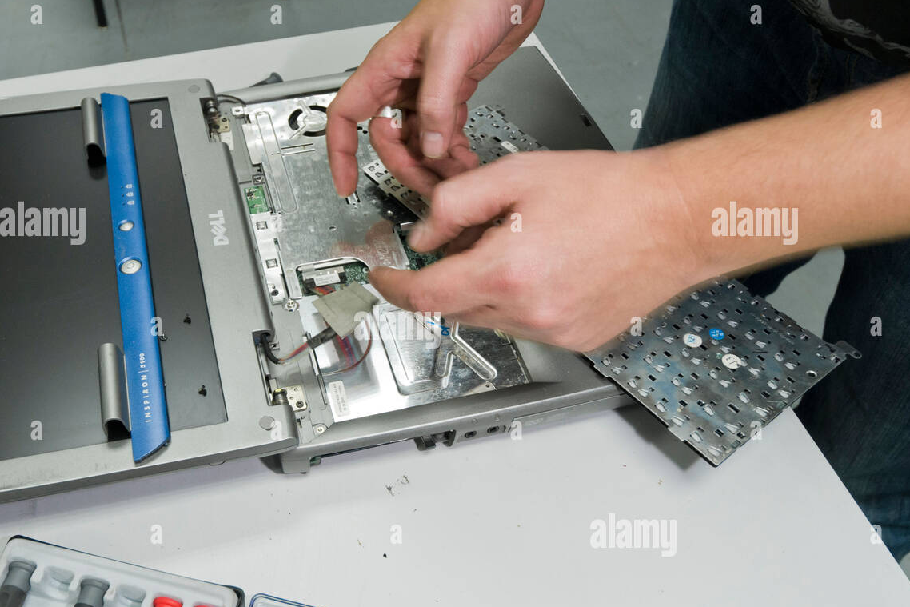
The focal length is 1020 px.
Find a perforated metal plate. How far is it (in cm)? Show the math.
Position in the image: (718, 365)
Endpoints: (597, 369), (859, 354)
Apparent size = sqrt((859 - 597)**2 + (369 - 354)**2) = 262 px
Actual size ~ 17.5 cm
Depth = focal length * actual size / apparent size = 1020 * 17.5 / 262 = 68.1 cm
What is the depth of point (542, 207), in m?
0.594
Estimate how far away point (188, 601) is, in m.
0.617
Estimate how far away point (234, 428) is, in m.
0.617
